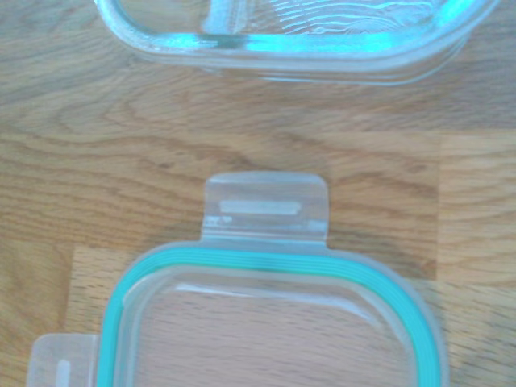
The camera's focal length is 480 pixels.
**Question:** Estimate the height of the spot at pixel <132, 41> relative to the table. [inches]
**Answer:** ~2.1 inches.

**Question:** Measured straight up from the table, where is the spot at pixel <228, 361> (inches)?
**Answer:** ~0.0 inches.

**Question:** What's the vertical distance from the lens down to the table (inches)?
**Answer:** ~6.7 inches.

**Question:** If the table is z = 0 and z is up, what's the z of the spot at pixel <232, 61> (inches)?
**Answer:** ~2.0 inches.

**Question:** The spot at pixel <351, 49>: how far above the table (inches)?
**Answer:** ~2.0 inches.

